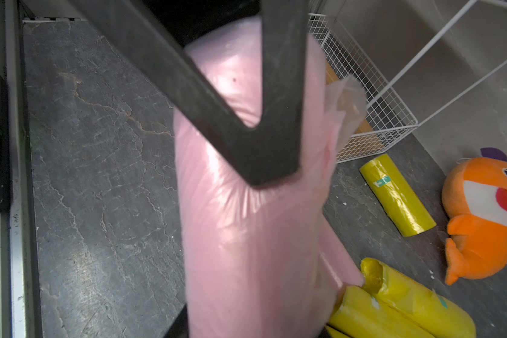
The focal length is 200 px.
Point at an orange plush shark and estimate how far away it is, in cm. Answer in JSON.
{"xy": [487, 197], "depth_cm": 32.6}
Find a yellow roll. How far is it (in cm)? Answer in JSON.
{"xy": [407, 212], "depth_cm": 32.4}
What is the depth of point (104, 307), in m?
0.212
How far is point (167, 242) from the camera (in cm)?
25.3
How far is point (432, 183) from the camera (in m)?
0.426
